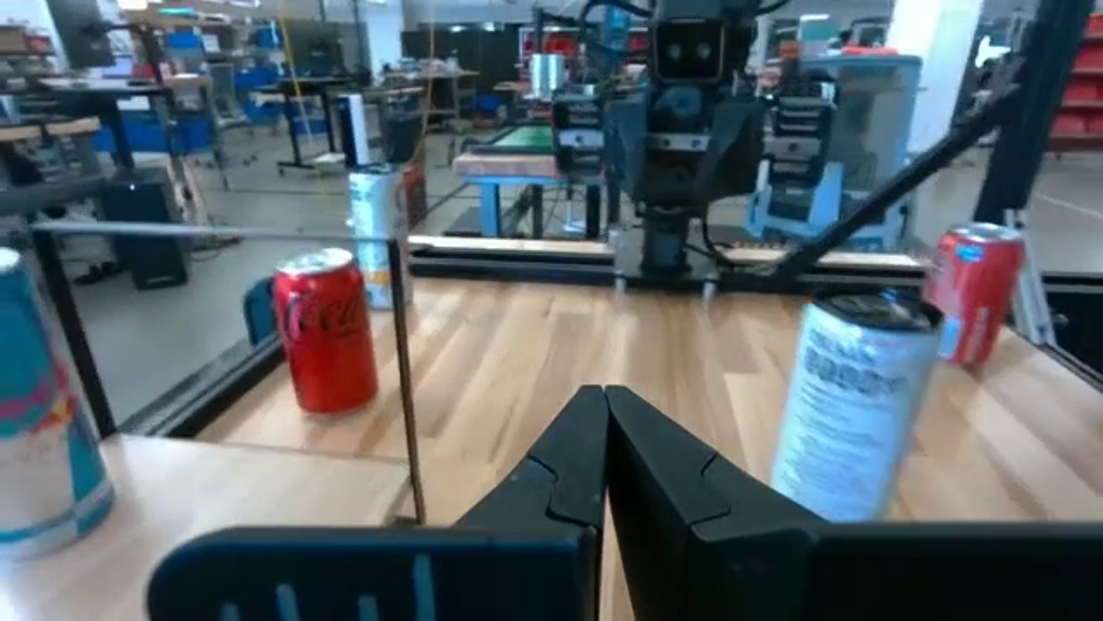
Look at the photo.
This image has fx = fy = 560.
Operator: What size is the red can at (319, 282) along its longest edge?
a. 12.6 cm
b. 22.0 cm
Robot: a
